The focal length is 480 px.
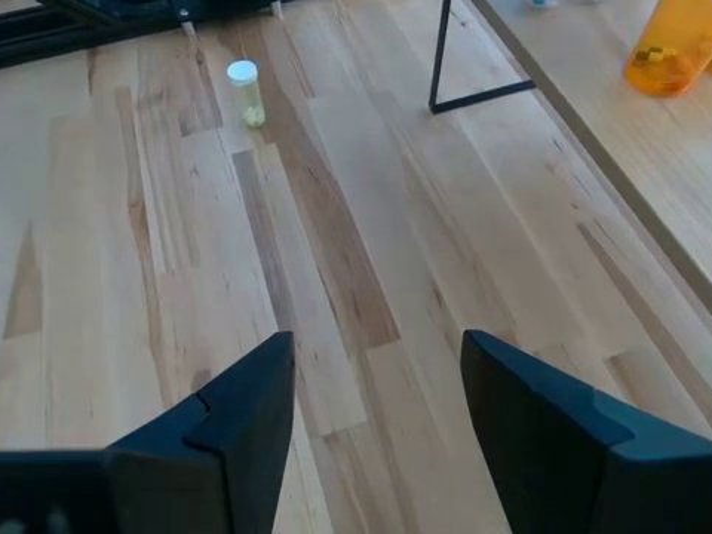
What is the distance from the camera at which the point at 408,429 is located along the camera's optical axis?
1.101 feet

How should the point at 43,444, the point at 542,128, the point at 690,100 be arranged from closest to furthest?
the point at 690,100 → the point at 43,444 → the point at 542,128

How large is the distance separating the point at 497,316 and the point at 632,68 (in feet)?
0.612

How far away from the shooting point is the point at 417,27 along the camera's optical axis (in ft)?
1.801

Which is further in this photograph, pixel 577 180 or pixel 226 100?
pixel 226 100

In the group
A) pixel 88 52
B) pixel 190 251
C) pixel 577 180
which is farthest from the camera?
pixel 88 52

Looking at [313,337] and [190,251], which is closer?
[313,337]

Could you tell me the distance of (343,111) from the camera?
19.15 inches

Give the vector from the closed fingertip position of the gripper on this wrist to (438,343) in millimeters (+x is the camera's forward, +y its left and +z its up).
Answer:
(256, -55, -39)

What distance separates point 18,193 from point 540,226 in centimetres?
47.8

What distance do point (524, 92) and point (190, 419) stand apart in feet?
1.682

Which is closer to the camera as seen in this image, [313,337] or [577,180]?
[313,337]

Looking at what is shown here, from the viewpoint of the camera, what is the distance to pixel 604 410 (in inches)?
2.70

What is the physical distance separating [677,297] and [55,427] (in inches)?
18.90

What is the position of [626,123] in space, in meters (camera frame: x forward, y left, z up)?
(0.277, -0.154, 0.081)

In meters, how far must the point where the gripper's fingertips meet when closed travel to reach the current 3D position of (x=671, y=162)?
0.235

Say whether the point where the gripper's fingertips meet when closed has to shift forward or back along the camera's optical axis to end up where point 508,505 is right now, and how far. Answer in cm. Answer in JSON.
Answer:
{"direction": "back", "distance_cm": 2.4}

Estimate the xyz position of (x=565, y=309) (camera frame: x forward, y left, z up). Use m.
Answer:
(0.378, -0.163, -0.033)

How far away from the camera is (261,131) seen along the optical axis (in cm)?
47.5

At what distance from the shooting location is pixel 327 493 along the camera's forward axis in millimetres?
316

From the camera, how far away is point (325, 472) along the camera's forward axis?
32.2 cm

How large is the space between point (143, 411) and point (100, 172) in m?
0.242

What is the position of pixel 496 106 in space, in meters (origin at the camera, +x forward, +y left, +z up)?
(0.487, -0.140, 0.161)

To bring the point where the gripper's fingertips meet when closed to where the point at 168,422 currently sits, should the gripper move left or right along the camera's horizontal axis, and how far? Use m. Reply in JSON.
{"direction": "left", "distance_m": 0.033}

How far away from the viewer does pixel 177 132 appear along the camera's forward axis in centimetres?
47.5

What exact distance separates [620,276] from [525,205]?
9.5cm

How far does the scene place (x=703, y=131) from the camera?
273 mm
